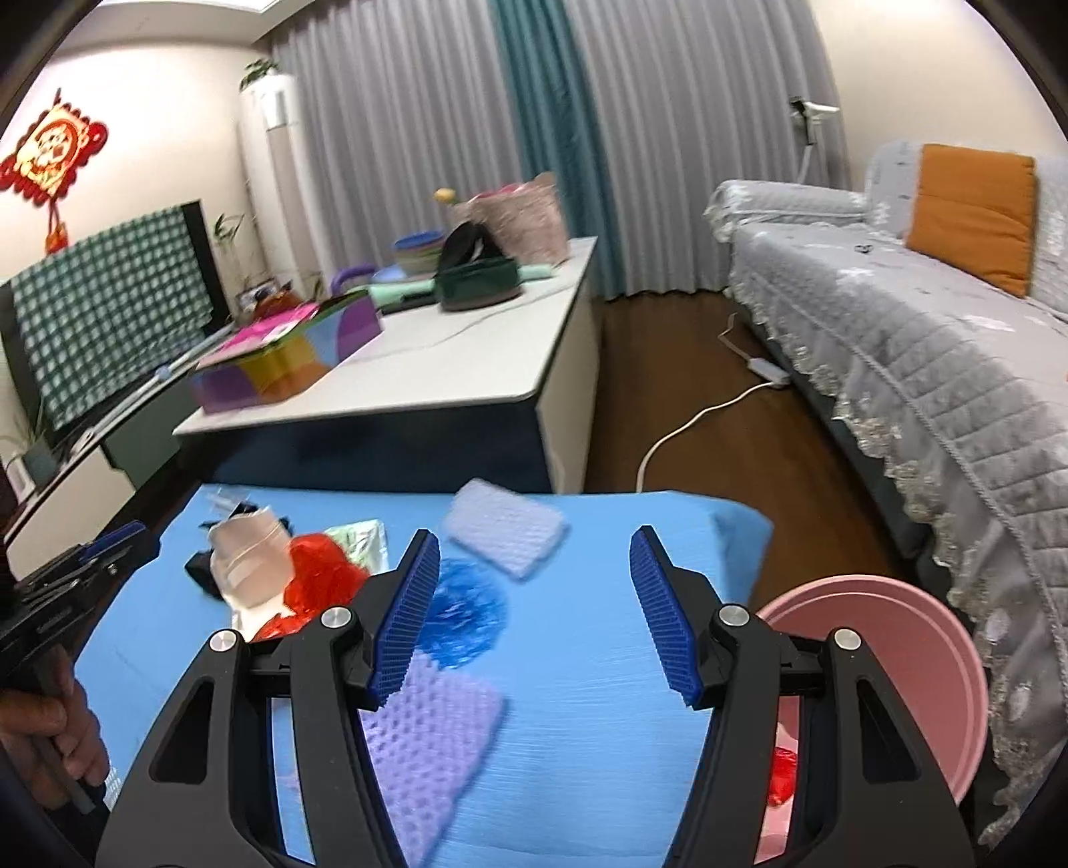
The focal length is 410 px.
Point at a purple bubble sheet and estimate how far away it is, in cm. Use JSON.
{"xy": [428, 742], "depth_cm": 17.4}
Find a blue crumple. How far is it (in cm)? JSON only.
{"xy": [464, 615], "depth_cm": 26.1}
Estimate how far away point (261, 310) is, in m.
0.527
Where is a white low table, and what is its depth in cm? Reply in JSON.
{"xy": [468, 361], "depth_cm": 40.0}
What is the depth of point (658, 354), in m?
1.353
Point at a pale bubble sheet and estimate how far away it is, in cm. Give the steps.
Pixel: (504, 528)
Opposite edges: (483, 559), (523, 496)
Apparent span = √((523 − 483)² + (559 − 496)²) = 75 px
Actual span ≈ 5.9 cm
Distance from the camera = focal length × actual span / apparent span = 410 × 5.9 / 75 = 32.3 cm
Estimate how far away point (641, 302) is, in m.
1.908
